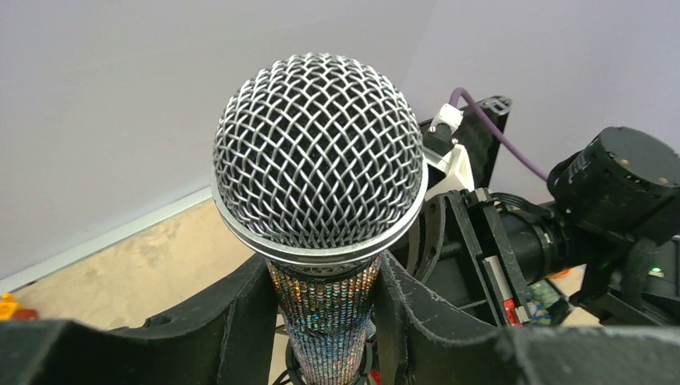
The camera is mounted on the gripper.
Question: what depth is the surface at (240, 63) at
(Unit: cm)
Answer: ~47.4 cm.

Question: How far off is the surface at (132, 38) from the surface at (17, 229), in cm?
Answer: ~27.7 cm.

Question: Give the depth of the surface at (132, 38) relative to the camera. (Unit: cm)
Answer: ~35.6 cm.

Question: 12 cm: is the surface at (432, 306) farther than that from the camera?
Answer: No.

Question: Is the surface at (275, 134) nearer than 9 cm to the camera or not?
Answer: Yes.

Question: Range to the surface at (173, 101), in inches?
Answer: ~17.5 in.

